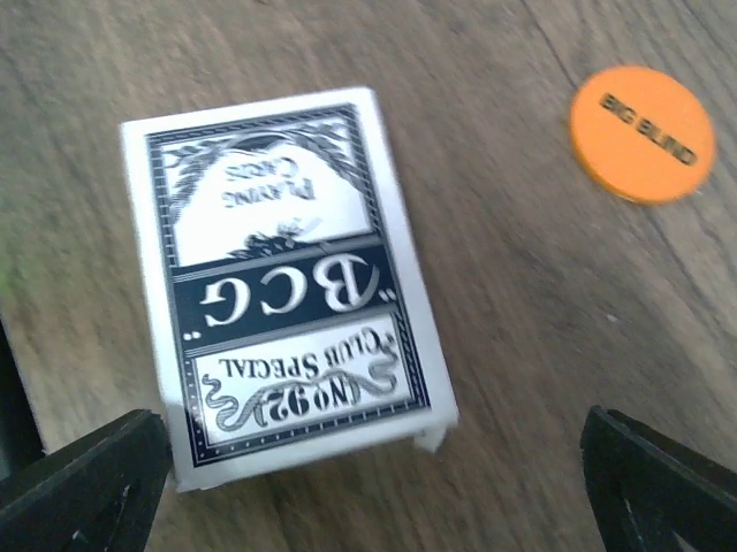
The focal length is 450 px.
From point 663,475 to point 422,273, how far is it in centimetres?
7.5

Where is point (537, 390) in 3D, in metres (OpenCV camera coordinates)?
(0.048, 0.032, 0.125)

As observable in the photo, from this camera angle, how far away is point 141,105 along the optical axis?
0.438 feet

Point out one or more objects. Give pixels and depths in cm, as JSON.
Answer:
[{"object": "blue-backed card deck box", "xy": [282, 288], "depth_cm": 10.7}]

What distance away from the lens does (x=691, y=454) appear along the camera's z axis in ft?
0.229

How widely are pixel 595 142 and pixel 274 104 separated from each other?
10.0 centimetres

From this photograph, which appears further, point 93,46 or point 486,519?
point 93,46

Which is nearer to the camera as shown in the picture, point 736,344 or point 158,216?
point 158,216

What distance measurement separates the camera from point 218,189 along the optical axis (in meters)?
0.112

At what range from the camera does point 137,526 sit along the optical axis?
0.275 ft

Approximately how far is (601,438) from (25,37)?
0.189m

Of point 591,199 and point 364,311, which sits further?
point 591,199

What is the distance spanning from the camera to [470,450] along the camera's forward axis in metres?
0.119

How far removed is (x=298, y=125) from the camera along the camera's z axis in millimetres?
119

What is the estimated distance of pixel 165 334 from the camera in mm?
103

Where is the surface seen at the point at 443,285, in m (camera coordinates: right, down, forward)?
(0.022, 0.003, 0.129)

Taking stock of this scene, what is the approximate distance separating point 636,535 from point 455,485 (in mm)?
46

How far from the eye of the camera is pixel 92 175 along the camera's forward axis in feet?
0.418
